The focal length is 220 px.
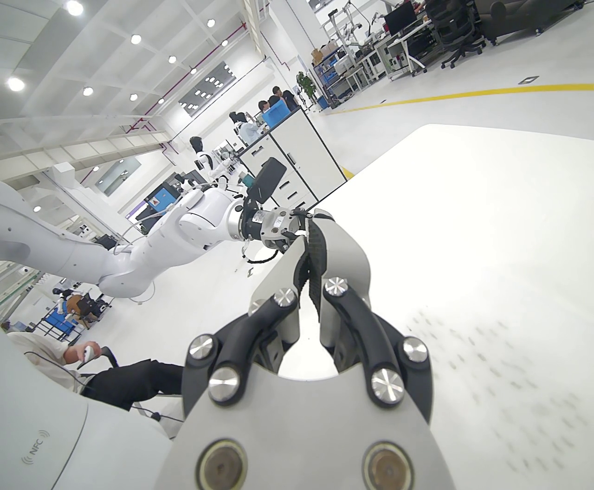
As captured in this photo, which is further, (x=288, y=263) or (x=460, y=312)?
(x=460, y=312)

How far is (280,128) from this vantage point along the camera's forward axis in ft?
6.842

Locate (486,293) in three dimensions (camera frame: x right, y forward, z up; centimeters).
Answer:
(19.9, 22.7, -6.3)

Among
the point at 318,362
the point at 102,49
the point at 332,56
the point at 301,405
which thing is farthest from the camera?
the point at 332,56

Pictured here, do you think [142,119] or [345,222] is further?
[142,119]

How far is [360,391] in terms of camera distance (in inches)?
2.51

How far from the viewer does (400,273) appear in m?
0.316

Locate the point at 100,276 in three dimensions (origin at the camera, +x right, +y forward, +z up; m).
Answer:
(-0.439, 0.461, -0.095)

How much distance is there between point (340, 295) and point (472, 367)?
0.196 m

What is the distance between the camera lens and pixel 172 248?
1.466ft

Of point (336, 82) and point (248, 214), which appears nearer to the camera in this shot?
point (248, 214)

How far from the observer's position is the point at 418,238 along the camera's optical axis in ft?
1.111

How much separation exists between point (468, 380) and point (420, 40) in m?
5.645

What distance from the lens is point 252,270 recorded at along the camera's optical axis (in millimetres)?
2570

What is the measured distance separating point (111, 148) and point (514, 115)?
7.987 m

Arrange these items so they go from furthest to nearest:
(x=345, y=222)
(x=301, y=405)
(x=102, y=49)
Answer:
(x=102, y=49), (x=345, y=222), (x=301, y=405)

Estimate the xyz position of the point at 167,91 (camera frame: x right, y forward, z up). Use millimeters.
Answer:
(-3678, 5926, 3968)

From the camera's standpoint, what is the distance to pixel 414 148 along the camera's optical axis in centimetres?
53.8

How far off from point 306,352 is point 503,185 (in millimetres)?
372

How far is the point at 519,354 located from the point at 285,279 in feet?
0.727

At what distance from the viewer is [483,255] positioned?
0.256 m

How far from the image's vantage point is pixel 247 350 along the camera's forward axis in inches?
2.97

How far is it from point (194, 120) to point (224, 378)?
7.673 meters
